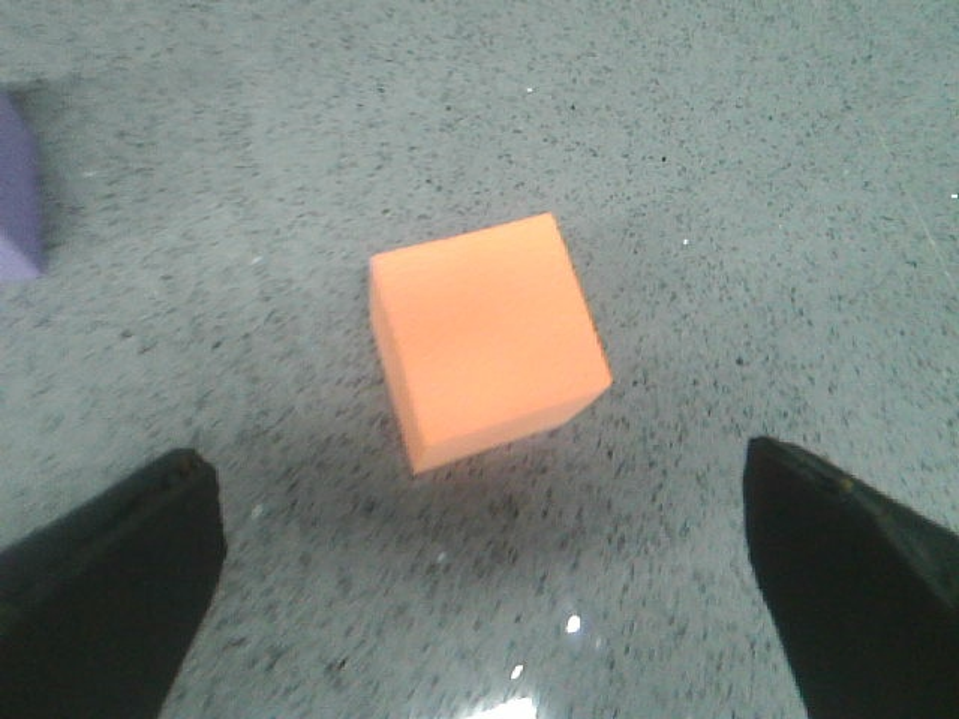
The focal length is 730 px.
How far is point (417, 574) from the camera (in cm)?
25.4
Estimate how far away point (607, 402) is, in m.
0.279
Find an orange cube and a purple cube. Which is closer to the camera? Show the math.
Orange cube: pixel (487, 337), depth ≈ 22.1 cm
Purple cube: pixel (18, 186), depth ≈ 25.0 cm
Compare the depths: 22.1 < 25.0
Closer to the camera: orange cube
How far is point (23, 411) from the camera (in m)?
0.250
